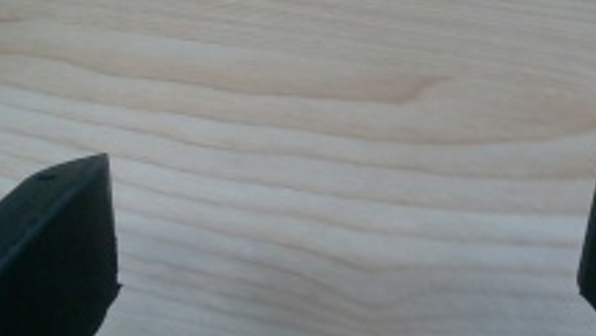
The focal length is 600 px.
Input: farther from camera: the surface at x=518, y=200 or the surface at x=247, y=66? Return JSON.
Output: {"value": "surface at x=247, y=66"}
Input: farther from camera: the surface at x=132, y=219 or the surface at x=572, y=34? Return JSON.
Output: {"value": "surface at x=572, y=34"}
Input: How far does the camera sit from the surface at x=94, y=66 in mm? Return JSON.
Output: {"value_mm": 177}
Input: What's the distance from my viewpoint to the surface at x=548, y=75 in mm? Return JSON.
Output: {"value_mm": 173}
